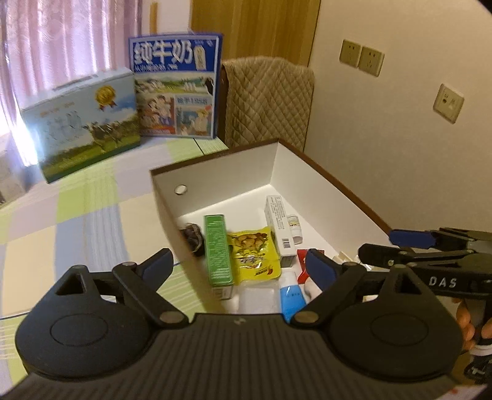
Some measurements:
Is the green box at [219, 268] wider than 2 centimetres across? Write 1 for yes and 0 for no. 1
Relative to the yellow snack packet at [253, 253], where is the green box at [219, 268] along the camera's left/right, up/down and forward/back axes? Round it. 5 centimetres to the left; 0 centimetres down; 6 centimetres back
